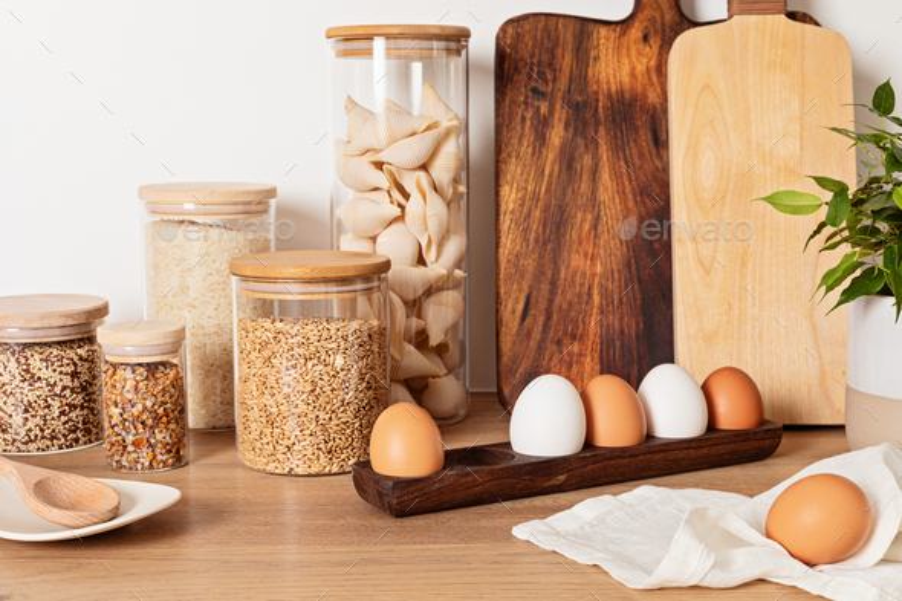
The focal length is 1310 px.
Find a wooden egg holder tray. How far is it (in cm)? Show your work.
Location: (557, 473)
Edge pixels: (361, 494), (780, 439)
Apparent size = √((780 - 361)² + (494 - 439)²) = 423 px
Actual size ≈ 26.1 cm
Depth = focal length · actual size / apparent size = 1310 · 26.1 / 423 = 80.8 cm
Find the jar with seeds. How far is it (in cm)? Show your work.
Location: (202, 277)
Edge pixels: (202, 427), (205, 182)
Apparent size = √((205 - 202)² + (427 - 182)²) = 245 px
Actual size ≈ 17.6 cm
Depth = focal length · actual size / apparent size = 1310 · 17.6 / 245 = 94.1 cm
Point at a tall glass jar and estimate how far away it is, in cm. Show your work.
Location: (408, 193)
Edge pixels: (387, 25), (439, 422)
Apparent size = √((439 - 387)² + (422 - 25)²) = 400 px
Actual size ≈ 29.0 cm
Depth = focal length · actual size / apparent size = 1310 · 29.0 / 400 = 95.0 cm
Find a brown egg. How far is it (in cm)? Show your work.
Location: (820, 519)
Edge pixels: (766, 528), (870, 511)
Apparent size = √((870 - 766)² + (528 - 511)²) = 105 px
Actual size ≈ 5.5 cm
Depth = focal length · actual size / apparent size = 1310 · 5.5 / 105 = 68.6 cm
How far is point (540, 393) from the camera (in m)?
0.813
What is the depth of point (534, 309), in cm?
98.7
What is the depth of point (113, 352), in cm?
84.8
